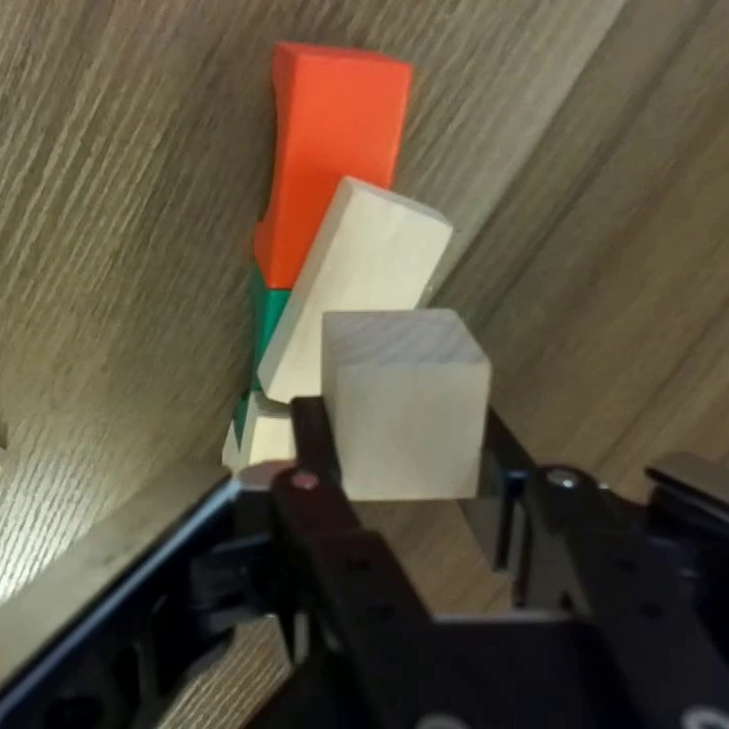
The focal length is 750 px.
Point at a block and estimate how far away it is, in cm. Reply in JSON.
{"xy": [405, 363], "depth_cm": 14.5}
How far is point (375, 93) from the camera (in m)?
0.180
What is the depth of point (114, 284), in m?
0.225
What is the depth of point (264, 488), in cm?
13.1
